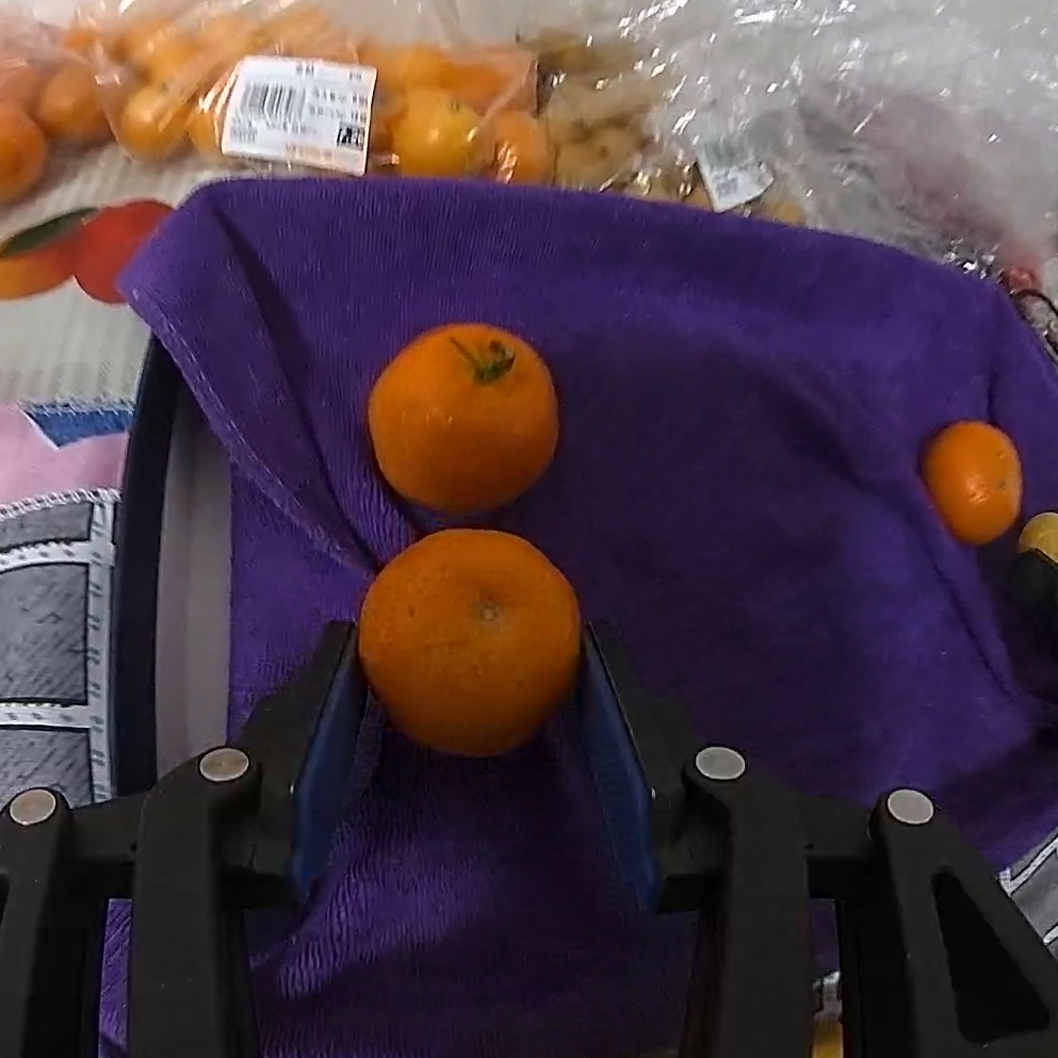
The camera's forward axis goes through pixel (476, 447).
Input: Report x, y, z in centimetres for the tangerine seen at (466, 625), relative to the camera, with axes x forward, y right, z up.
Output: 10.0, -0.1, -2.4
